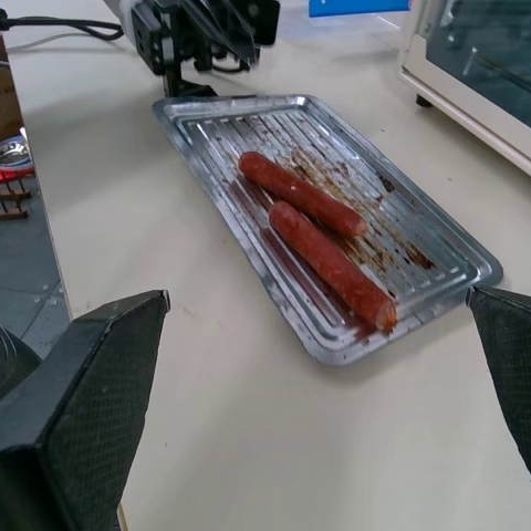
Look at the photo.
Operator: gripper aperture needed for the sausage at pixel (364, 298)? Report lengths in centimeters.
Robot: around 1.8 cm
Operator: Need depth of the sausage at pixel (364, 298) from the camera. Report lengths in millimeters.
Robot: around 229 mm
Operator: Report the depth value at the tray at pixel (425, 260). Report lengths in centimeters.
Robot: around 28.7 cm
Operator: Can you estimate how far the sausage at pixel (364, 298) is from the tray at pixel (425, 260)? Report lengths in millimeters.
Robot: around 78 mm
